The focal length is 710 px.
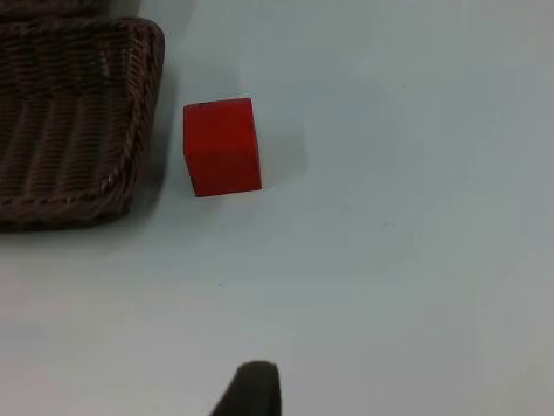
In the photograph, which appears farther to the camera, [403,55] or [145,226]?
[403,55]

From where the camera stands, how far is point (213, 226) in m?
0.504

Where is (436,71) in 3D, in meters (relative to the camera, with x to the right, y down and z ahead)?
(0.132, -0.113, 0.588)

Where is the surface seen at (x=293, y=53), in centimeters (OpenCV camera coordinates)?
(1.5, -13.4, 62.0)

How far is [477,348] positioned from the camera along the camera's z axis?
1.387ft

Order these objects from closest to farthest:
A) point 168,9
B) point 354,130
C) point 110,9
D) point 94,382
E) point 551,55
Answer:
point 94,382 < point 354,130 < point 551,55 < point 110,9 < point 168,9

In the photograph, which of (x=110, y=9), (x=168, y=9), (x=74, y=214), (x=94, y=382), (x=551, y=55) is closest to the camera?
(x=94, y=382)

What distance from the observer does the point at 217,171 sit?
0.500m

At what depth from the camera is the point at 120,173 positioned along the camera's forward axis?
46.0 centimetres

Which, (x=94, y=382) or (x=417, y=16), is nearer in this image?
(x=94, y=382)

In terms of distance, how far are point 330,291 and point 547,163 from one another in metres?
0.192

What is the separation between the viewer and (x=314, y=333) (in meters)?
0.440

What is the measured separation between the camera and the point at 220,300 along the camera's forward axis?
0.462 m

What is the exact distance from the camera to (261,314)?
452 millimetres

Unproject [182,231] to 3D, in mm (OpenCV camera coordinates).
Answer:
(-66, 17, 502)

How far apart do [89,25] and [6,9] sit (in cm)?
7.3

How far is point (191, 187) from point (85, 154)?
8.3cm

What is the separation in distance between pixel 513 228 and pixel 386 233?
8.6 cm

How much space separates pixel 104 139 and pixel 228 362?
0.700 ft

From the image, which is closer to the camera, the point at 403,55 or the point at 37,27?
the point at 37,27

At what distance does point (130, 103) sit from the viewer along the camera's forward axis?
1.881 feet

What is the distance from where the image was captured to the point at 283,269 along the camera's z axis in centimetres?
47.4

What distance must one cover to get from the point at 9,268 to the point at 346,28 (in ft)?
1.133
